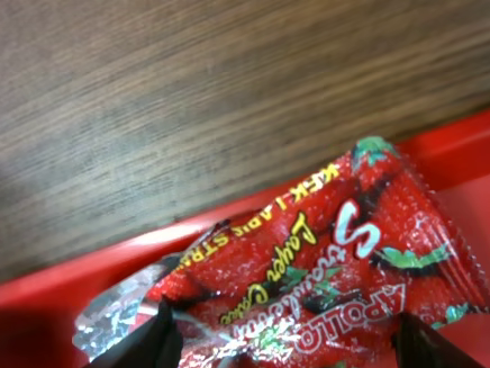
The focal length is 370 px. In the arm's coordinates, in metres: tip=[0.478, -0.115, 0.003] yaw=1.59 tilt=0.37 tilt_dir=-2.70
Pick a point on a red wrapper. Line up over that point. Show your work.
Red wrapper: at (289, 290)
Going straight down, the gripper lands at: (284, 332)
Offset right in the image ≈ 0.002 m
Offset up in the image ≈ 0.015 m
Image right, in the arm's axes = (cos(yaw), sin(yaw)) = (cos(1.59), sin(1.59)) = (-0.019, 1.000)
Image up, in the arm's axes = (-sin(yaw), cos(yaw)) = (-1.000, -0.019)
Move = offset right × image right + offset up × image up = 0.002 × (-0.019, 1.000) + 0.015 × (-1.000, -0.019) = (-0.015, 0.002) m
Goal = tip + move = (0.478, -0.115) + (-0.015, 0.002) = (0.463, -0.113) m
Distance to move = √((-0.015)² + 0.002²) = 0.015 m
Lined up before moving (within 0.02 m)? 0.015 < 0.02, so yes
